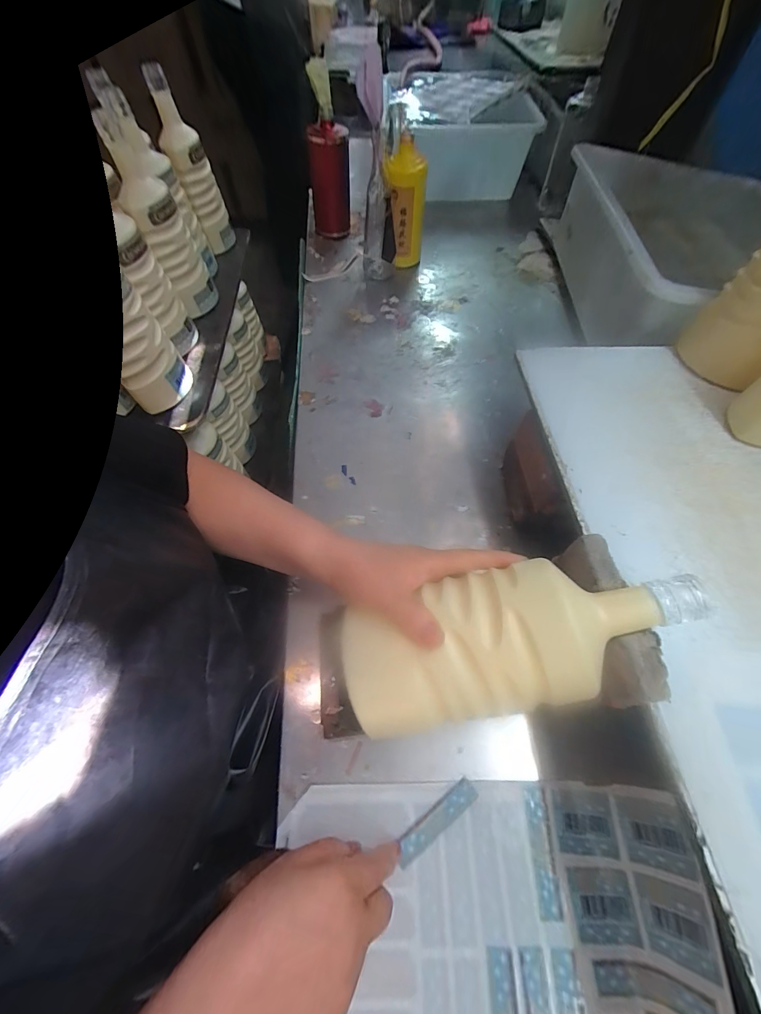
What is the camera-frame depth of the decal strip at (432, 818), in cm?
31.6
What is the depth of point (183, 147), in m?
0.59
